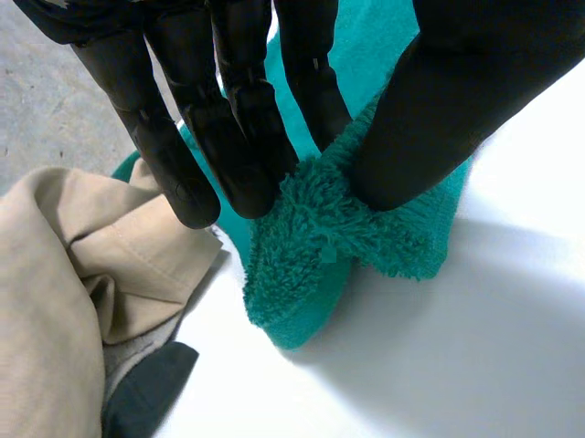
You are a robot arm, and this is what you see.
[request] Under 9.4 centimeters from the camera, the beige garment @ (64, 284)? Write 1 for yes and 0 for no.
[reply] 0
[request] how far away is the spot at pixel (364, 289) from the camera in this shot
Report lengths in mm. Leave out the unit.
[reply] 140
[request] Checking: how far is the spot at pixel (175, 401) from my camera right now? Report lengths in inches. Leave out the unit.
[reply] 6.6
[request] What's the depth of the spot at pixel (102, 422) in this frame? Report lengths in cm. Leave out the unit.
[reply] 15.0
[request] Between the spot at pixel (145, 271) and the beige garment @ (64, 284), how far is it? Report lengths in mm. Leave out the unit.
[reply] 36
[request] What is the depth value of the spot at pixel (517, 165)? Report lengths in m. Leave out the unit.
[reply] 0.135
